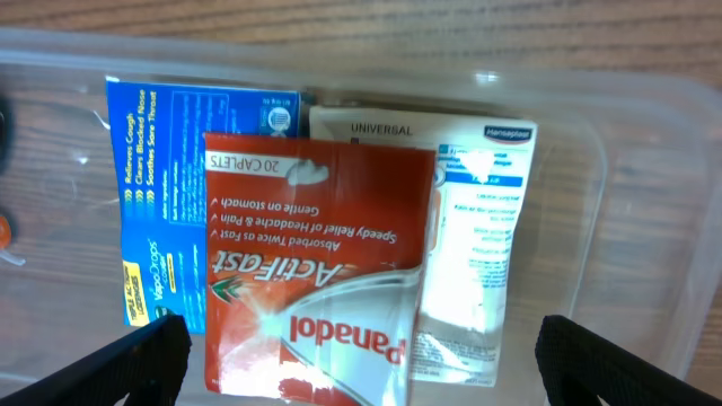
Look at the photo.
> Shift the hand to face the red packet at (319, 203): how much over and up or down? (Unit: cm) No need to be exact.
left by 1cm and up by 3cm
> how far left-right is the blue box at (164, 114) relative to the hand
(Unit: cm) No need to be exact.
left by 8cm
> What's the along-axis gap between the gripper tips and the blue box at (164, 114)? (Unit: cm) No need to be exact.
about 7cm
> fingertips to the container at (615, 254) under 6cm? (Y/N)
N
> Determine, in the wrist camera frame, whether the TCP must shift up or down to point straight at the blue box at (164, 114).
up
